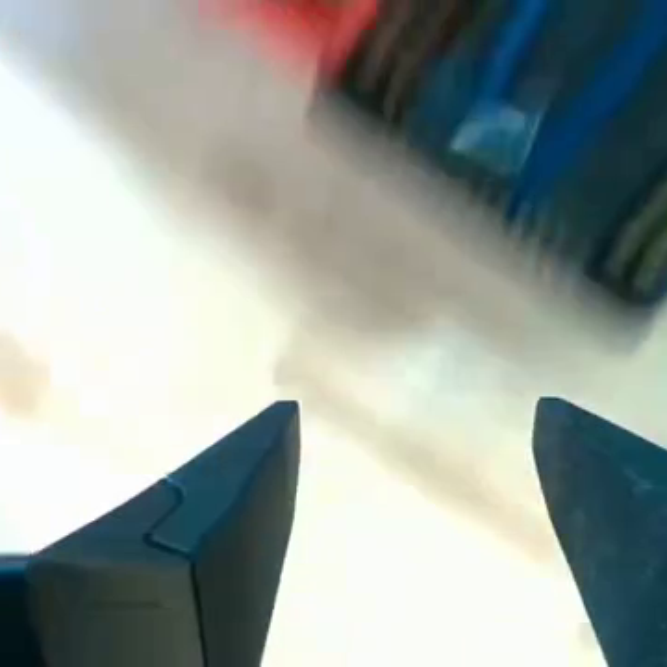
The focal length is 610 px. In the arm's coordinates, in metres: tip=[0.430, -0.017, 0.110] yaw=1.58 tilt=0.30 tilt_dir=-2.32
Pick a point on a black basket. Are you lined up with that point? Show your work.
Black basket: pixel (525, 113)
Going straight down, the gripper lands at: (471, 337)
Offset right in the picture: about 0.016 m
Offset up in the picture: about 0.075 m
Picture right, in the arm's axes = (cos(yaw), sin(yaw)) = (cos(1.58), sin(1.58)) = (-0.009, 1.000)
Picture up, in the arm's axes = (-sin(yaw), cos(yaw)) = (-1.000, -0.009)
Move = offset right * picture right + offset up * picture up = 0.016 * (-0.009, 1.000) + 0.075 * (-1.000, -0.009) = (-0.075, 0.015) m
Target = tip + move = (0.430, -0.017) + (-0.075, 0.015) = (0.355, -0.002) m
Distance to move = sqrt((-0.075)^2 + 0.015^2) = 0.076 m
Lined up (within 0.02 m)? 0.076 >= 0.02, so no
